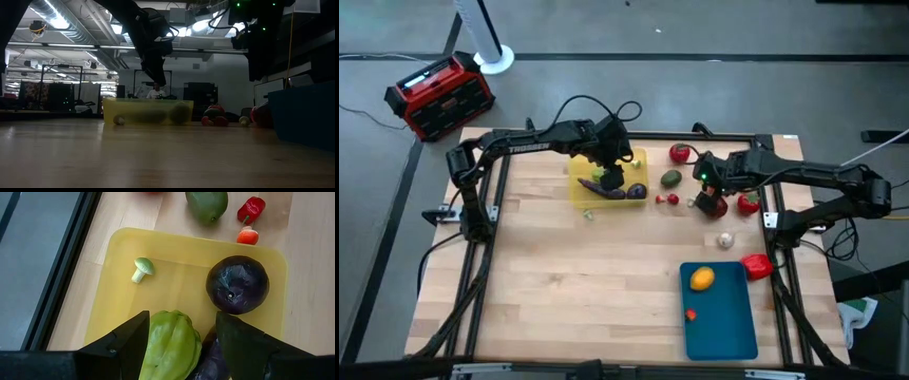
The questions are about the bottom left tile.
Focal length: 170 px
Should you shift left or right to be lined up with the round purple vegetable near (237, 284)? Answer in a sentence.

The round purple vegetable near (237, 284) is positioned to the gripper's right.

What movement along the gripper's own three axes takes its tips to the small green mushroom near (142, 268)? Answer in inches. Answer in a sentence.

Along the gripper's own axes, the small green mushroom near (142, 268) is offset from the fingertips by 1.8in to the left, 0.1in up and 4.9in forward.

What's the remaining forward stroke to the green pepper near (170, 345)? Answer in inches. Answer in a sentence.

Along the tool axis, the green pepper near (170, 345) sits beyond the tool tip by 1.7in.

